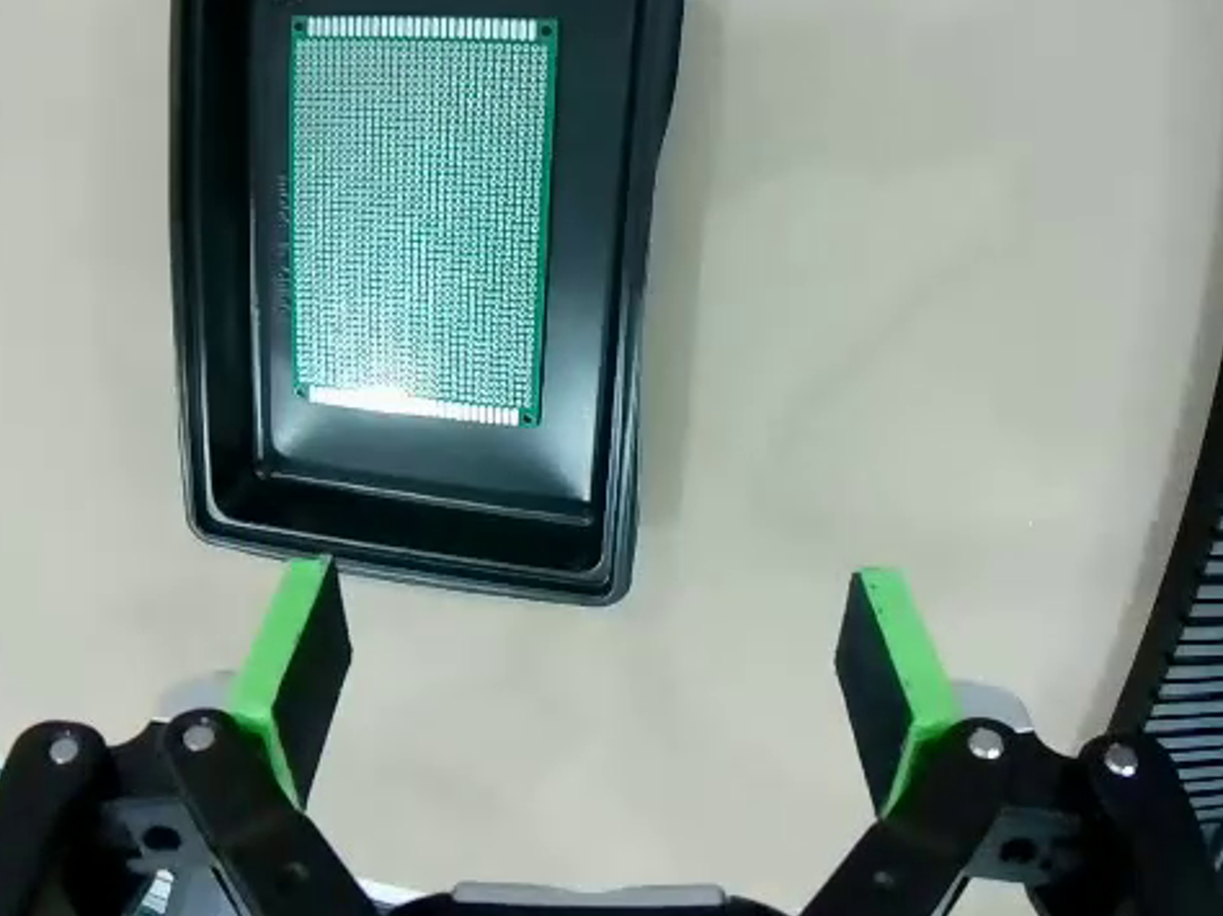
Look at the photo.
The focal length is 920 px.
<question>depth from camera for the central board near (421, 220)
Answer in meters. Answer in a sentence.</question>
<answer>From the viewpoint of this photo, the central board near (421, 220) is 0.265 meters away.</answer>
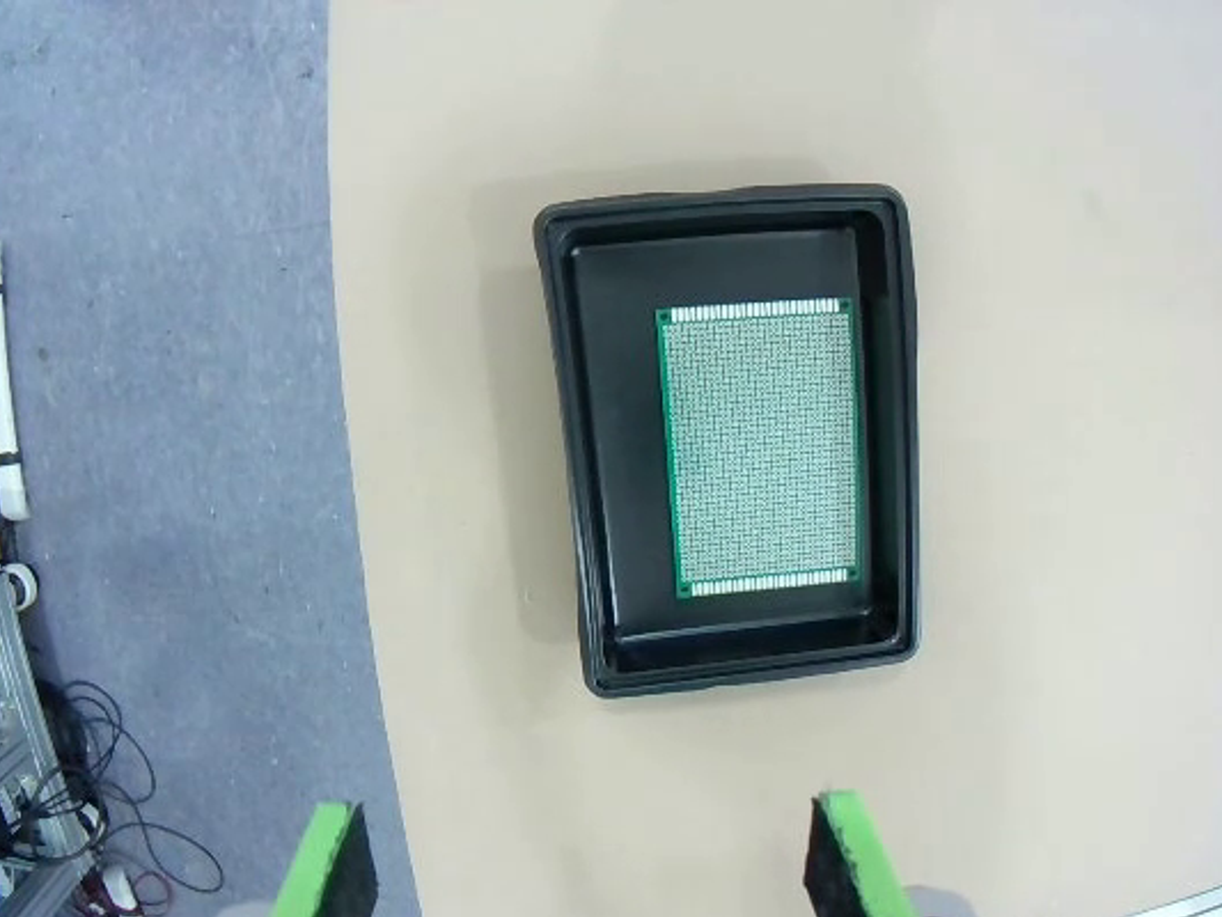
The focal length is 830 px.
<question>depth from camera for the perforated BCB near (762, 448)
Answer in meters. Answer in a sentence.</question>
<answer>From the viewpoint of this photo, the perforated BCB near (762, 448) is 0.329 meters away.</answer>
